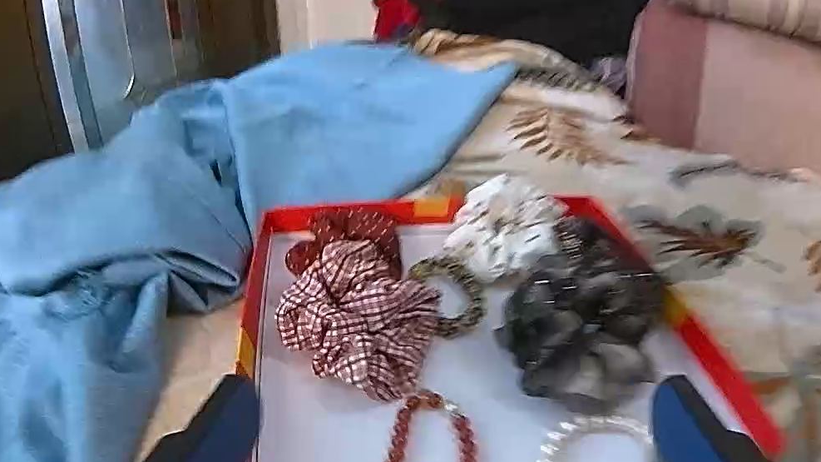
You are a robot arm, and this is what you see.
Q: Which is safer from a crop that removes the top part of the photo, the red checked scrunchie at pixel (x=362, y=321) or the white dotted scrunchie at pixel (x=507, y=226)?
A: The red checked scrunchie
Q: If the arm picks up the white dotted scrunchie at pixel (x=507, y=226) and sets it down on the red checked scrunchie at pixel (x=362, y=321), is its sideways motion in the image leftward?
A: Yes
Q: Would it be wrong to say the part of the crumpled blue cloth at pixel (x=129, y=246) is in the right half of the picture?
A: Yes
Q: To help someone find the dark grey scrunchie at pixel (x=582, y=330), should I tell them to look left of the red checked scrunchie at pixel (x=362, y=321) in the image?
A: No
